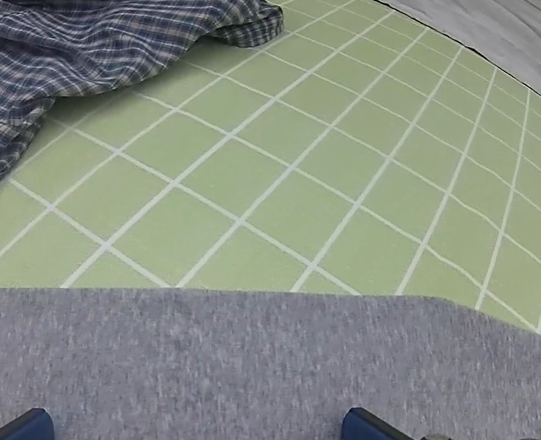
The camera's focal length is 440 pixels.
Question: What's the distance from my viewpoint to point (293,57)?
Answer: About 30.5 centimetres from the camera.

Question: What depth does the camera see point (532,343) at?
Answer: It's 18.2 centimetres away.

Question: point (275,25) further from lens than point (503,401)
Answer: Yep

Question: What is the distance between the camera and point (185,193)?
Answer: Maybe 20.7 centimetres.

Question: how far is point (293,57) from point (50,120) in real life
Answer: Estimated: 17.3 centimetres.

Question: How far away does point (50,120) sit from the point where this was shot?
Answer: I'd estimate 23.3 centimetres.

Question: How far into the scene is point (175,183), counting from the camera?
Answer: Its depth is about 21.1 centimetres.

